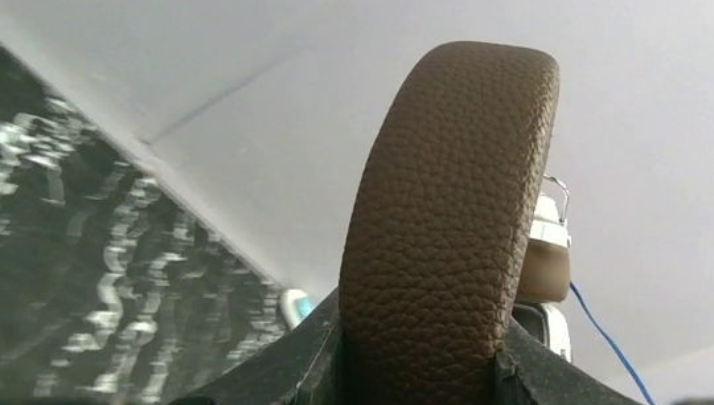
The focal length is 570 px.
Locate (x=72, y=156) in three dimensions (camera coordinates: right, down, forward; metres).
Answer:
(-0.285, -0.045, 0.613)

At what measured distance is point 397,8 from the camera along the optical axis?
603 mm

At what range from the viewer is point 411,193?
0.344ft

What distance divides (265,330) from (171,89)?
1.029 feet

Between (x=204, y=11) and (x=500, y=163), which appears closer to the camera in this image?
(x=500, y=163)

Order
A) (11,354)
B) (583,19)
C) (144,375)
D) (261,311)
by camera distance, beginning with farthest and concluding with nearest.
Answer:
(261,311) > (583,19) > (144,375) > (11,354)

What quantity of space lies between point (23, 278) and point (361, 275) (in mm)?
491

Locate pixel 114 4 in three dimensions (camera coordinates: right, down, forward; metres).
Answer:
(-0.239, -0.196, 0.608)

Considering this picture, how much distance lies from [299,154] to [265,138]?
4.4 cm

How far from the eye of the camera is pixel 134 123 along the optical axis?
68.7 centimetres

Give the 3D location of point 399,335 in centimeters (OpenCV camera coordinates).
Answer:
(0.8, 2.4, 10.0)

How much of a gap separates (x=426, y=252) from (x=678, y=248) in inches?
33.17

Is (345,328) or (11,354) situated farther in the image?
(11,354)

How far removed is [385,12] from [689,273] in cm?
61.6

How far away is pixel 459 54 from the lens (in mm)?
117

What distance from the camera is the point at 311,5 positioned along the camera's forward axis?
60.4 cm

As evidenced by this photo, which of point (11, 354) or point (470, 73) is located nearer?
point (470, 73)

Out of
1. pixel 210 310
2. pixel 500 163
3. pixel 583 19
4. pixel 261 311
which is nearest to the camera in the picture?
pixel 500 163

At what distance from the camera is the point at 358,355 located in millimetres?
104

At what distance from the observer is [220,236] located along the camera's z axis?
0.761m

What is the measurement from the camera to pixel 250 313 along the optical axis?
74.2 cm

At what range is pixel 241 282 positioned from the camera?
0.754 m

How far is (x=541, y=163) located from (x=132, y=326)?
548mm
